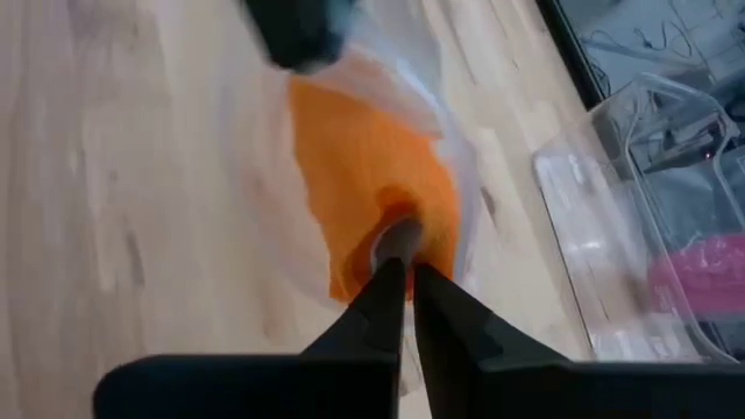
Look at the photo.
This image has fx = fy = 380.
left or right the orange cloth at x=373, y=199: left
